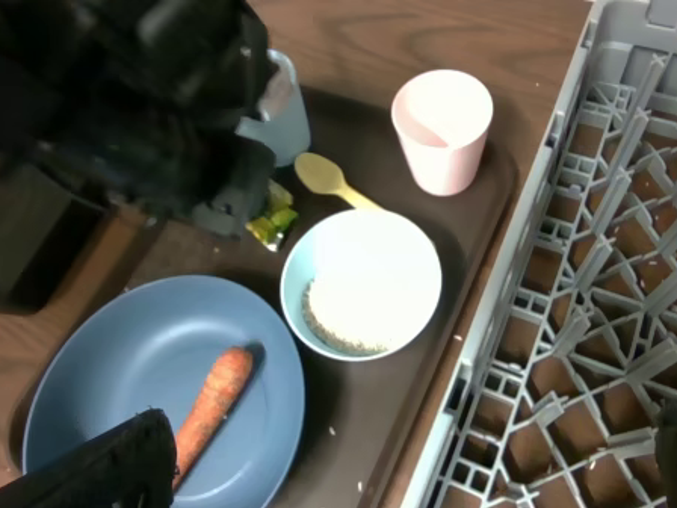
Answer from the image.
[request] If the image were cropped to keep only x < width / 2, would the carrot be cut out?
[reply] No.
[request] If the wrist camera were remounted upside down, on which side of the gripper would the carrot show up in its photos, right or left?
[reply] Right.
